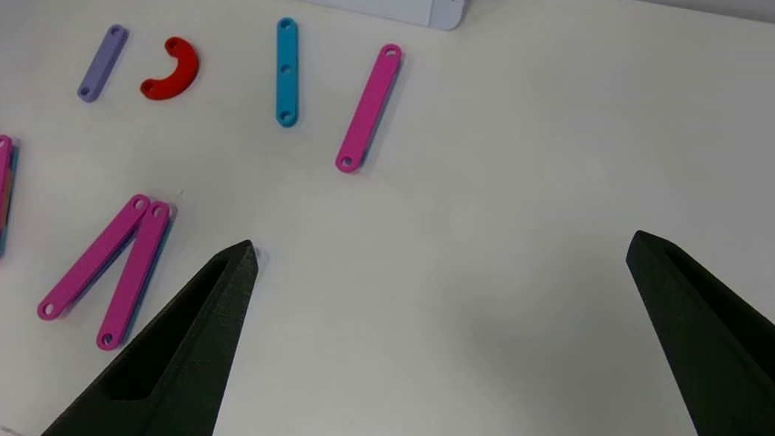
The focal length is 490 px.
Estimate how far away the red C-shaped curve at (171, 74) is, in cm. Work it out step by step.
Actual size ≈ 6.4 cm
Opposite edges: (157, 100), (189, 44)
Size in the image = √((189 − 157)² + (100 − 44)²) = 64 px
Depth = focal length × actual size ÷ size in the image = 490 × 6.4 ÷ 64 = 49.0 cm
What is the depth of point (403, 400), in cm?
35.1
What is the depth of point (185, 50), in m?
0.465
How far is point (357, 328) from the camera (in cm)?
37.1
